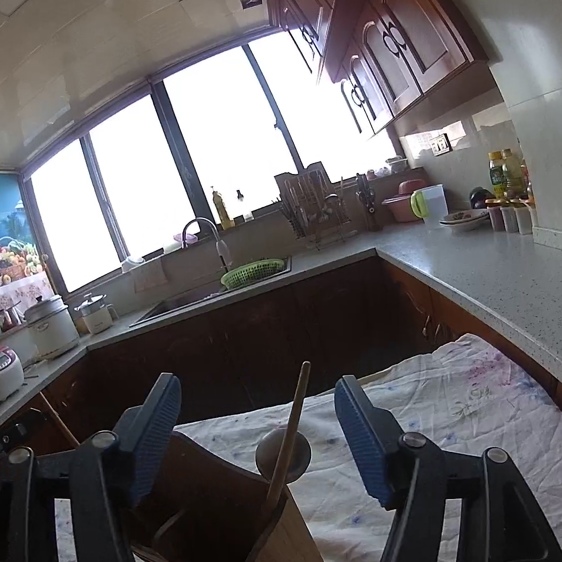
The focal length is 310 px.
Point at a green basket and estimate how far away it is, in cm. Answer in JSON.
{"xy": [257, 270], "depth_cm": 123.6}
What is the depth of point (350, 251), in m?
1.128
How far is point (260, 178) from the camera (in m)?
1.691
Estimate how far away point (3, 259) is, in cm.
153.3
